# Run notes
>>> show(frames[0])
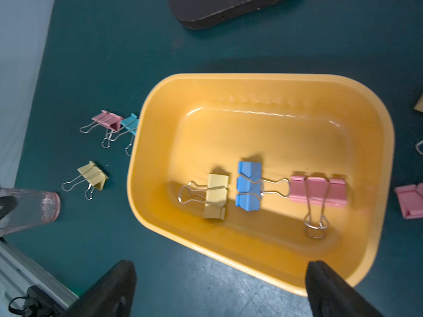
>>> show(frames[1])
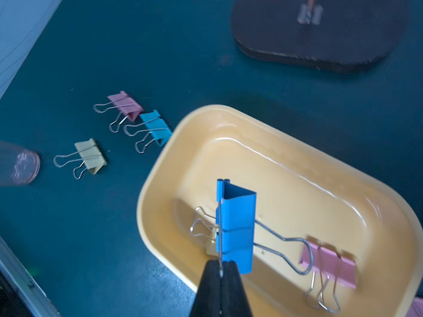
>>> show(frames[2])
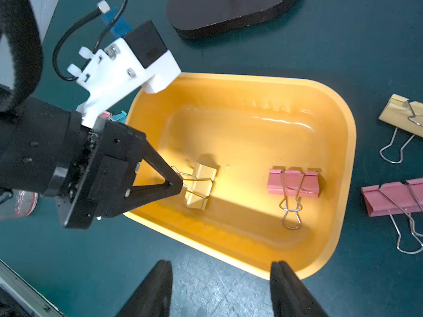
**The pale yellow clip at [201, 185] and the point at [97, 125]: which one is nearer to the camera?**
the point at [97, 125]

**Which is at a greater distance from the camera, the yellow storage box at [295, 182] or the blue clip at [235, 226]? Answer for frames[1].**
the yellow storage box

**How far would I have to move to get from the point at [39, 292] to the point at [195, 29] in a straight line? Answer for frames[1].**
46.6 centimeters

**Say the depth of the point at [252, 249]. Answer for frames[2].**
20.5 centimeters

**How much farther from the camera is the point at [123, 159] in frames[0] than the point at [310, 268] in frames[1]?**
12.9 centimeters

